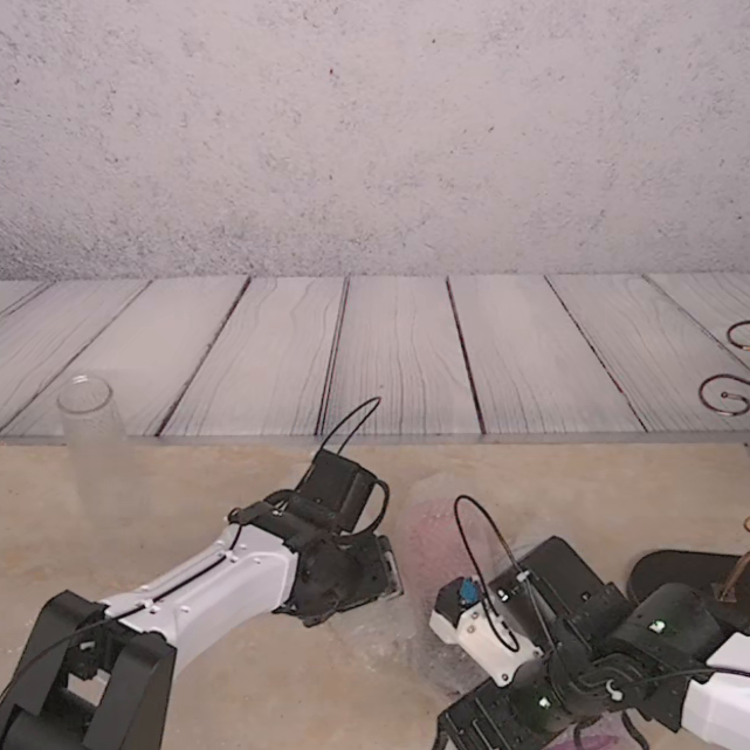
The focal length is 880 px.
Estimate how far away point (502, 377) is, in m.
1.200
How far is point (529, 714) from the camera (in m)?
0.678
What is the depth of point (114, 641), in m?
0.570
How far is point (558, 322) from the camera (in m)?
1.131
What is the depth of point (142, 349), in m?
1.162
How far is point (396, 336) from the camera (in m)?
1.151
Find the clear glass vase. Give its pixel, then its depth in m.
(95, 434), 1.024 m
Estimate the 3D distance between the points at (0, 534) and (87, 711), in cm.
64.3
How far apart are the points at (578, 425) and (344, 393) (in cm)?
34.1
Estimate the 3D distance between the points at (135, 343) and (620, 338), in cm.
63.2
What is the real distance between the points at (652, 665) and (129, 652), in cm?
31.7
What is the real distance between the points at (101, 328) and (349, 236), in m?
0.342
